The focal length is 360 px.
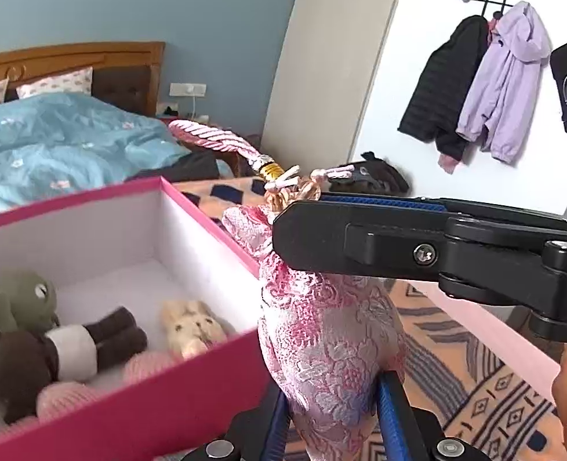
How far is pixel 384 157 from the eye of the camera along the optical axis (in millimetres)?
1795

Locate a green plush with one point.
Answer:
(26,294)

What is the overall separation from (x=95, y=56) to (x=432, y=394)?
2167 mm

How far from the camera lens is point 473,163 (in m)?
1.393

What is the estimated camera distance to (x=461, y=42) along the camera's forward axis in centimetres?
129.1

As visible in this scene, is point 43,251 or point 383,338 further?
point 43,251

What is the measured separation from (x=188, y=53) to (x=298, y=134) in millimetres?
909

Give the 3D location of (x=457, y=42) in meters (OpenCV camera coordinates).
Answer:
(0.725, -0.885, 1.315)

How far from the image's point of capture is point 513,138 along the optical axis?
1.157 m

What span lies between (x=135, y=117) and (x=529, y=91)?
172.6cm

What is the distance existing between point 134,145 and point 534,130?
1552 millimetres

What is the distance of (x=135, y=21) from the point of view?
1721 mm

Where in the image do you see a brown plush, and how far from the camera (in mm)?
(61, 346), 226 mm

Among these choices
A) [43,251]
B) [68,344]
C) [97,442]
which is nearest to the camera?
[97,442]

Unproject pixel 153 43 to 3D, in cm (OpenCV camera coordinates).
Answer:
(-79.6, -113.1, 183.2)

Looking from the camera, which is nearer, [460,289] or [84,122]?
[460,289]

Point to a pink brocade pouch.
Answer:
(328, 340)

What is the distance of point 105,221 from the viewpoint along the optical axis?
351 millimetres

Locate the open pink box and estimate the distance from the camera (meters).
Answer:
(61, 421), 0.126 meters

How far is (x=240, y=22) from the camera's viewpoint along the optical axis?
6.770ft

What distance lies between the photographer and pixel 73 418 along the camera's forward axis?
0.431 ft
